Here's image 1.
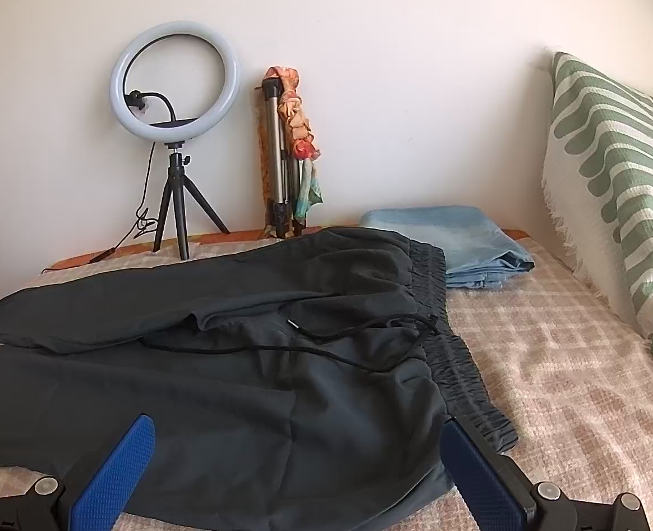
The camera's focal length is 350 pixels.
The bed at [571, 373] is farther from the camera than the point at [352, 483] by 85 millimetres.
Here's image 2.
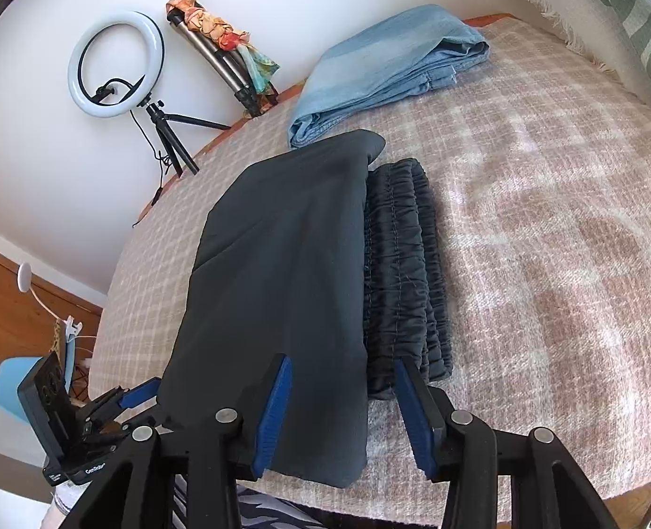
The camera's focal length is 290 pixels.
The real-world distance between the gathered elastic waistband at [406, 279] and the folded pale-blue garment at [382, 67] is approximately 275 millimetres.
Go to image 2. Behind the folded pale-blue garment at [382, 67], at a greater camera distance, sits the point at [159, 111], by 213 millimetres.
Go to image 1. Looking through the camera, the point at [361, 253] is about 433 millimetres away.
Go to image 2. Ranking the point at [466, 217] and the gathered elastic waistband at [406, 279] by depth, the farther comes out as the point at [466, 217].
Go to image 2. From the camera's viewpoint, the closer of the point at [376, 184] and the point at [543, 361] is the point at [543, 361].
